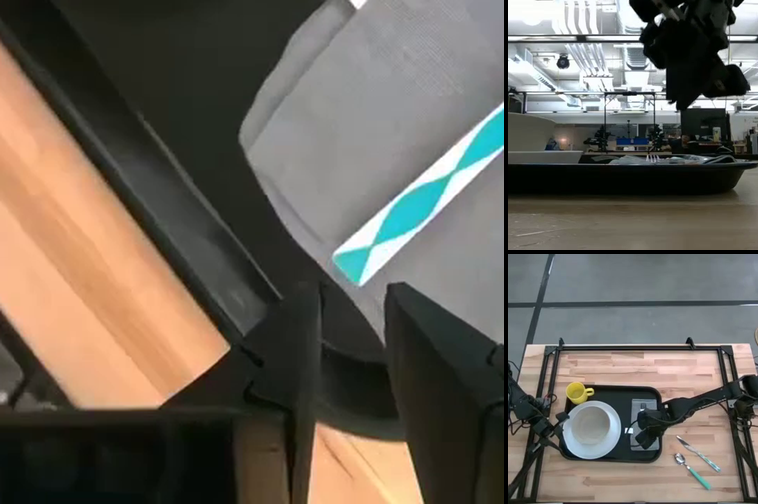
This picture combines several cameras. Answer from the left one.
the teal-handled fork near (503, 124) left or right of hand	Right.
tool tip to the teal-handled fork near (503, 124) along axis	0.055 m.
